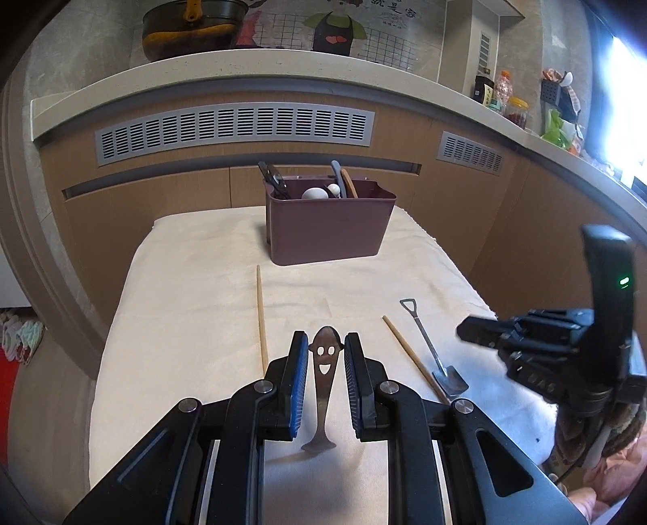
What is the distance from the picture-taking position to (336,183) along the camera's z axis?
0.376m

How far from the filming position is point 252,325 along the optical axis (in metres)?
0.269

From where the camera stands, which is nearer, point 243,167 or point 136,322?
point 136,322

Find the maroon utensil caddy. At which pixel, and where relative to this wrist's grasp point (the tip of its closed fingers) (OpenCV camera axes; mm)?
(329, 225), offset (7, -99, 203)

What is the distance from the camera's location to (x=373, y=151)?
0.487 meters

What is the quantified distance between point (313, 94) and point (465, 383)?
519 mm

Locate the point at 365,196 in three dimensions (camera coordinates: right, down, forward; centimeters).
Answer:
(6.8, -12.9, 40.2)

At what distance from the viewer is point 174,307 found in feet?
0.884

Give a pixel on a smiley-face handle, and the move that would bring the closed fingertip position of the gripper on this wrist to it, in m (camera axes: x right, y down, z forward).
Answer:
[323, 380], offset (0.000, 0.024, -0.003)

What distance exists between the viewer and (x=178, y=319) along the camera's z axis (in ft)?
0.843

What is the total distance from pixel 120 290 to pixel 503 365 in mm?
842

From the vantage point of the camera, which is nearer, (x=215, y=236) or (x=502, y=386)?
(x=502, y=386)

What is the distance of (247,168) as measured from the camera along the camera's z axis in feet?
1.461

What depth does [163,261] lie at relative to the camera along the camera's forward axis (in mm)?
331

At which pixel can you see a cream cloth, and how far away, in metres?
(194, 323), 0.257 metres

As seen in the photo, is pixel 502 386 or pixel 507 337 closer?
pixel 507 337

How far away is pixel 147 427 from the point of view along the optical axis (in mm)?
153

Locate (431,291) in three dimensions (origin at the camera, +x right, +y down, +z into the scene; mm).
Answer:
(158, 28, 347)

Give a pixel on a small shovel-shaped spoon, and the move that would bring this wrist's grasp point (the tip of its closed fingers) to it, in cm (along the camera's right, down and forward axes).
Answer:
[428, 347], offset (12.4, 5.4, 14.0)

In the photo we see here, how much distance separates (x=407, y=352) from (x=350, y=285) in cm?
12.1

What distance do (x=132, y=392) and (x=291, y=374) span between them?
8.84 inches
